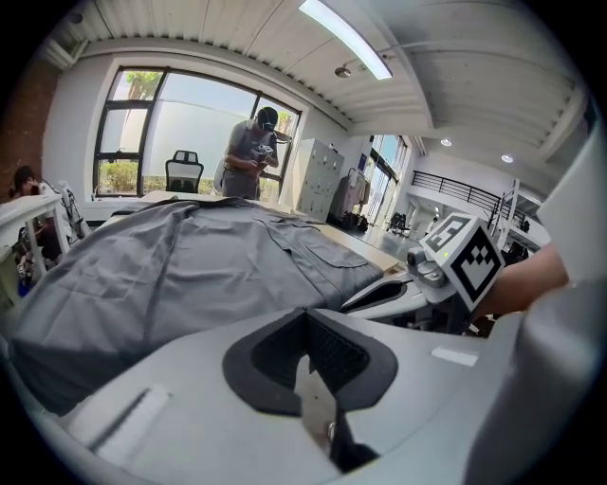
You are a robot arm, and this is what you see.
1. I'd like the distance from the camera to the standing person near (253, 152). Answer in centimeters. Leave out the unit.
113.1
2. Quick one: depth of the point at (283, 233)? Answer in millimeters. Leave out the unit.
479
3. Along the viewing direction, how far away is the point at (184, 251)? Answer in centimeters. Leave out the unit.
22.8
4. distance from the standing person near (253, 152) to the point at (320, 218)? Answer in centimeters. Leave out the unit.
203.8
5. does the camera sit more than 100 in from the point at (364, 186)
Yes
